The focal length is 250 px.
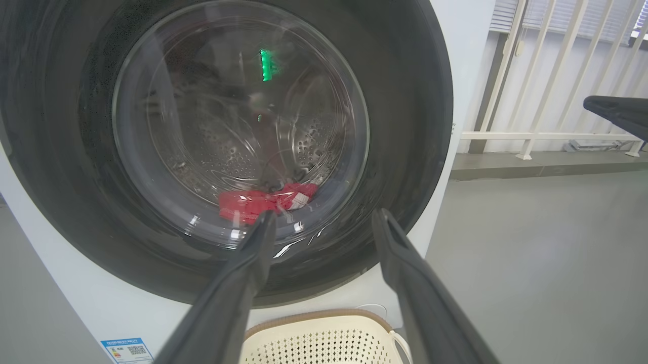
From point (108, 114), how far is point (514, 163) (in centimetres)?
176.0

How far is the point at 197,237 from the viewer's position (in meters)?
0.349

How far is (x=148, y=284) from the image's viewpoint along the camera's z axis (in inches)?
12.65

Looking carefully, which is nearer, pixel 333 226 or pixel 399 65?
pixel 399 65

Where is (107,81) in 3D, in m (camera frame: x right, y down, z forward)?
(-0.221, -0.097, 0.241)

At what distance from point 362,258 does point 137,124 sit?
1.122 feet

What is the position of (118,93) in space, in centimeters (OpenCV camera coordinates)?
(-22.1, -9.0, 25.6)

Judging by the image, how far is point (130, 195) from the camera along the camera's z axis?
11.67 inches

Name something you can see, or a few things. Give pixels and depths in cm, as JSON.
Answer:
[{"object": "door", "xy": [405, 126], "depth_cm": 29.0}, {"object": "white railing", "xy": [532, 135], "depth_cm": 141.5}]

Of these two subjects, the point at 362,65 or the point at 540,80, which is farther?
the point at 540,80

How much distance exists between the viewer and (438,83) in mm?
263

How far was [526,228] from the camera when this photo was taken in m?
0.946

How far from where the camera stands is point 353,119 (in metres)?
0.325

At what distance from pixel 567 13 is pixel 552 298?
140.9cm

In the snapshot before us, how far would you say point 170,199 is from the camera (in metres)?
0.333

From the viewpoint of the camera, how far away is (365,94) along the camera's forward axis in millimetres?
284

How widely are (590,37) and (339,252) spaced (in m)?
1.881

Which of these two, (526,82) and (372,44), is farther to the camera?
(526,82)
